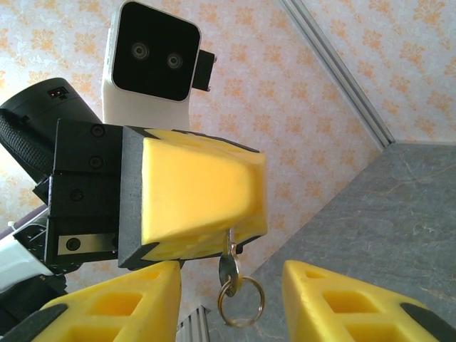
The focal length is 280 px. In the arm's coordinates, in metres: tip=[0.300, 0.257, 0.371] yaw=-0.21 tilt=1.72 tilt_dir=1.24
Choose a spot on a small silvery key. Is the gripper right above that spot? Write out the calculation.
Small silvery key: at (229, 266)
Spot straight below the gripper: (232, 273)
Gap right in the image ≈ -0.005 m
Gap up in the image ≈ 0.012 m
Image right, in the arm's axes = (cos(yaw), sin(yaw)) = (cos(-0.21), sin(-0.21)) = (0.978, -0.208)
Image up, in the arm's axes = (-sin(yaw), cos(yaw)) = (0.208, 0.978)
Move = gap right × image right + gap up × image up = -0.005 × (0.978, -0.208) + 0.012 × (0.208, 0.978) = (-0.002, 0.013) m
Goal = tip + move = (0.300, 0.257) + (-0.002, 0.013) = (0.298, 0.270) m
Length of the move = √((-0.002)² + 0.013²) = 0.013 m
Lined up (within 0.02 m)? 0.013 < 0.02, so yes
